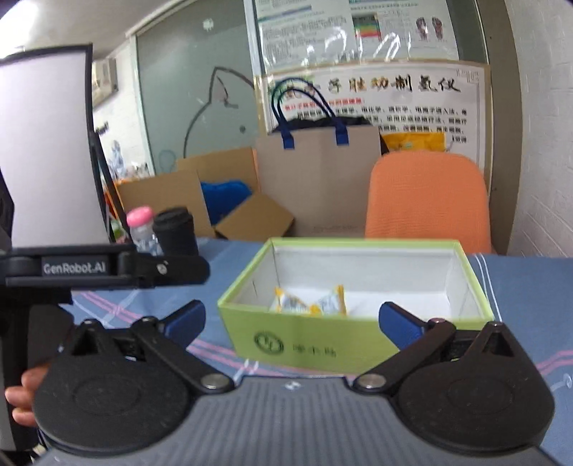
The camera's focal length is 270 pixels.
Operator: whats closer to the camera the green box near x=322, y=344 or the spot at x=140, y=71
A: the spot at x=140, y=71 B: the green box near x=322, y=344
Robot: B
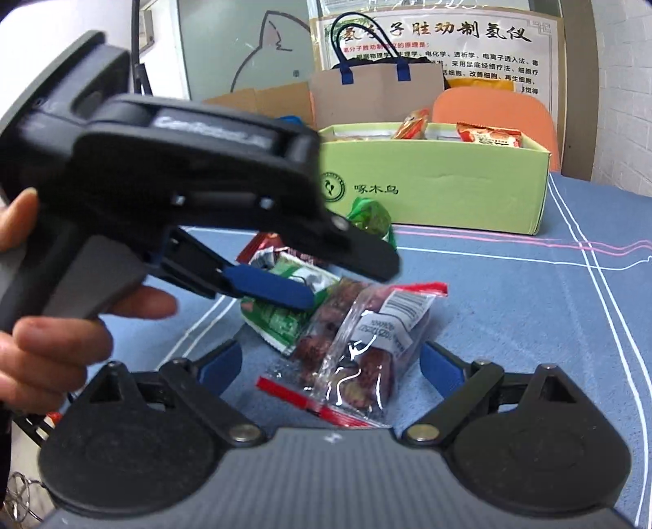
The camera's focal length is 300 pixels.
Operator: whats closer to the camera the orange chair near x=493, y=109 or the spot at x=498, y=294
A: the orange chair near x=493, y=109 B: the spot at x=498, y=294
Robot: B
